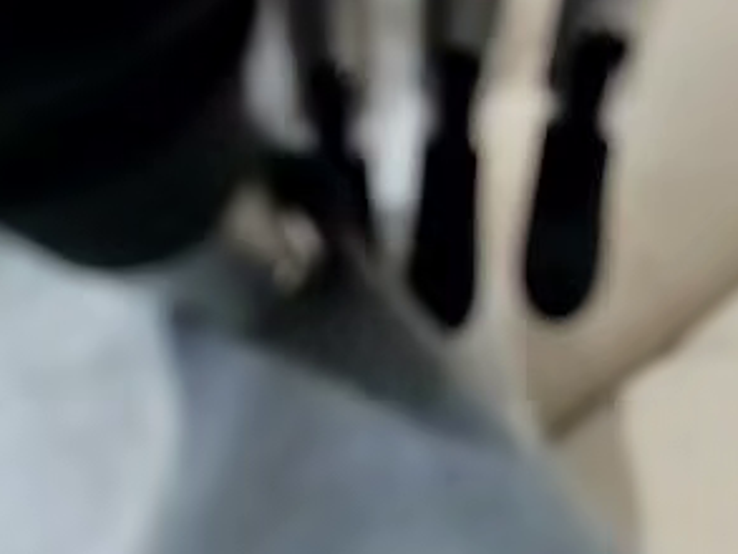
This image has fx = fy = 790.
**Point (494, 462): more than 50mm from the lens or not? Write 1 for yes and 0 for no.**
1

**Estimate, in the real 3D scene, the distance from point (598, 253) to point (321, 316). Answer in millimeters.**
43

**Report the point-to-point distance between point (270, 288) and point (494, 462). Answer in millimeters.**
43

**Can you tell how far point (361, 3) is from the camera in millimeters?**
107

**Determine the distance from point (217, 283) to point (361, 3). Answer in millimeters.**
44

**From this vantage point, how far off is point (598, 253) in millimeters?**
115

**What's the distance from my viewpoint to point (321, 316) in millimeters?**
125

